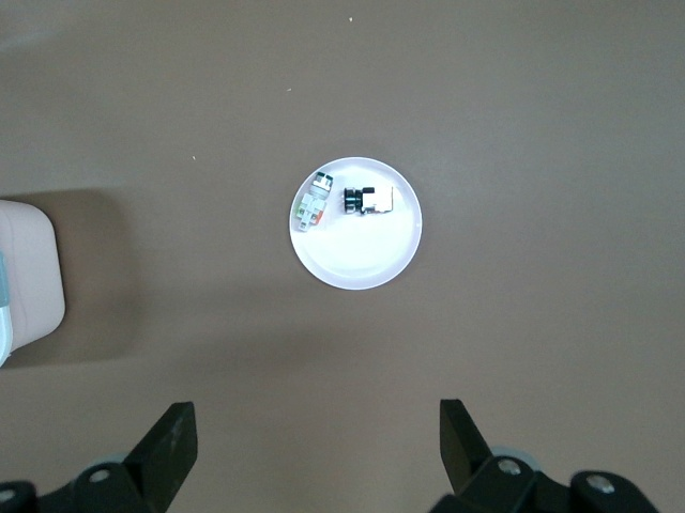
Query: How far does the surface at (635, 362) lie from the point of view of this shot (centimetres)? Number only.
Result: 60
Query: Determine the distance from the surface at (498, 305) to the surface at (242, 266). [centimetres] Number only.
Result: 37
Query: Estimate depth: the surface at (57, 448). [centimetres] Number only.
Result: 64
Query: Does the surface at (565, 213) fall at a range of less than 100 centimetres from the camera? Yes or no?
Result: yes
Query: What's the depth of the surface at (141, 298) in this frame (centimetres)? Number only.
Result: 61
